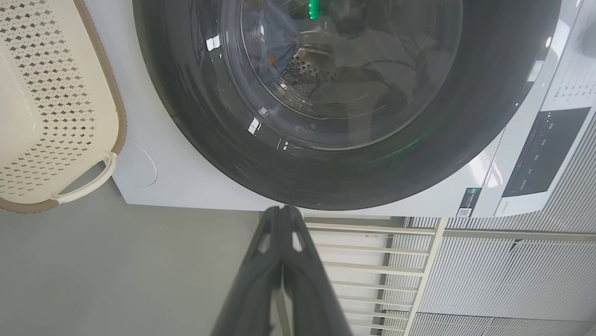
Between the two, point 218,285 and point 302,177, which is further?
point 218,285

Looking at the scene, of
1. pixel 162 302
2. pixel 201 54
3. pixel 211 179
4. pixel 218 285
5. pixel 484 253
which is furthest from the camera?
pixel 484 253

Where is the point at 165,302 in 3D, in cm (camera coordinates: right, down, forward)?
(-34.6, 35.2, 73.2)

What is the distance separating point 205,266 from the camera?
960mm

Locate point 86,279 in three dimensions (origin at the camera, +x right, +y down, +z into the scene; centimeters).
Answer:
(-37.7, 19.8, 48.8)

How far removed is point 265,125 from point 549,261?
170.3 cm

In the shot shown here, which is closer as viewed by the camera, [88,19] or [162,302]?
[88,19]

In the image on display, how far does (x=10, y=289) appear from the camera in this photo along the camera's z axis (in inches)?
14.21

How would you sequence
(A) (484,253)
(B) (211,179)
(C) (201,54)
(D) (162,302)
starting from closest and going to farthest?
(C) (201,54) < (B) (211,179) < (D) (162,302) < (A) (484,253)

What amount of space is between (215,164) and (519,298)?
6.148ft

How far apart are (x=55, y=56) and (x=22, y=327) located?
0.38 meters

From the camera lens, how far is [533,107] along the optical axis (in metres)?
0.37

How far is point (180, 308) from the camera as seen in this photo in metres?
0.81

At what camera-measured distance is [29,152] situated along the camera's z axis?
0.39m

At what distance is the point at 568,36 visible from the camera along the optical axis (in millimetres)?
318

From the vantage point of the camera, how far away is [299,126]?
43.9 centimetres

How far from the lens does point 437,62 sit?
35.1 cm

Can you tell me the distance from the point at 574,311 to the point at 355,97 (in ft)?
6.54

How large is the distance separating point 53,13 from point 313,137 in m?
0.38

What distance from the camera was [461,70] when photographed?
34.4 centimetres

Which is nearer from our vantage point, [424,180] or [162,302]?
[424,180]

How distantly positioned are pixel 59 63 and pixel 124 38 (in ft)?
0.32

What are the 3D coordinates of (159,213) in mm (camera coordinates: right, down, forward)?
(-350, 116, 708)
